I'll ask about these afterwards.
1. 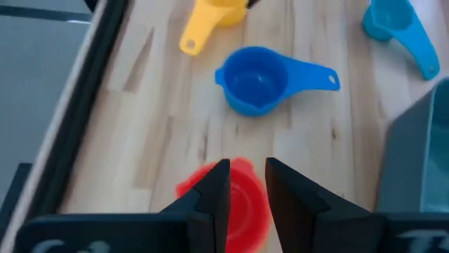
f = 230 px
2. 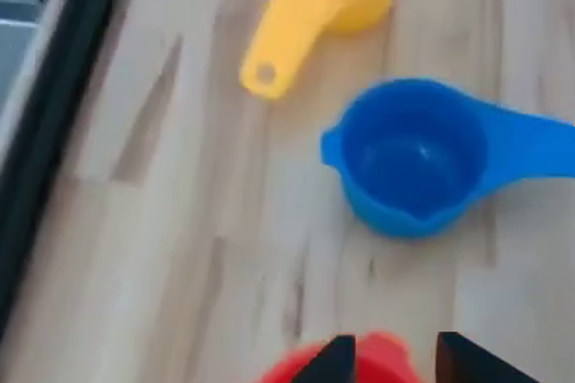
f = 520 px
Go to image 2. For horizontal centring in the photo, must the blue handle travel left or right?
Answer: Left
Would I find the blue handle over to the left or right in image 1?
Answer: Right
